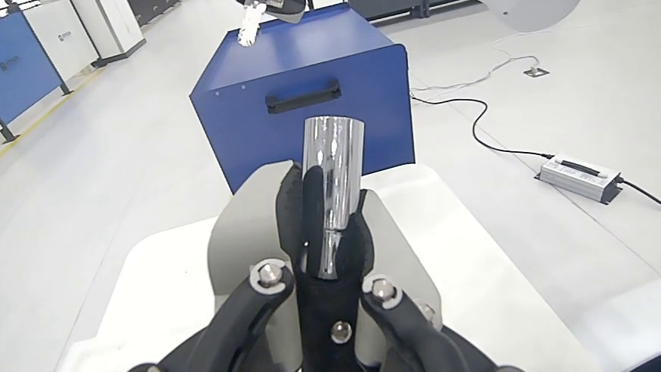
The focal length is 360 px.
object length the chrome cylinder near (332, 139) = 2 in
